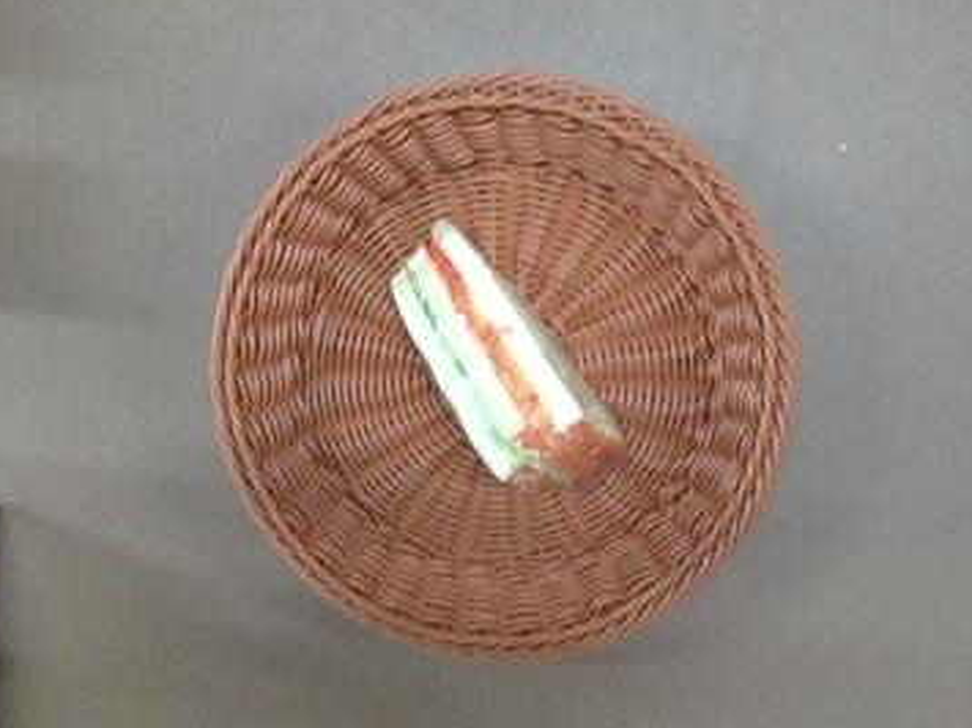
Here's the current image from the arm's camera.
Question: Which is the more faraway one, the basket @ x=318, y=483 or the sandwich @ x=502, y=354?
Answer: Out of the basket @ x=318, y=483 and the sandwich @ x=502, y=354, the one further from the camera is the basket.

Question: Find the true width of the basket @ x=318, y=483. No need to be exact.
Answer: The estimated width of the basket @ x=318, y=483 is 0.29 m.

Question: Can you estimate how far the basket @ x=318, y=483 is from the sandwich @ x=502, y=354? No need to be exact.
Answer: A string stretched from the sandwich @ x=502, y=354 to the basket @ x=318, y=483 would measure 0.15 m.

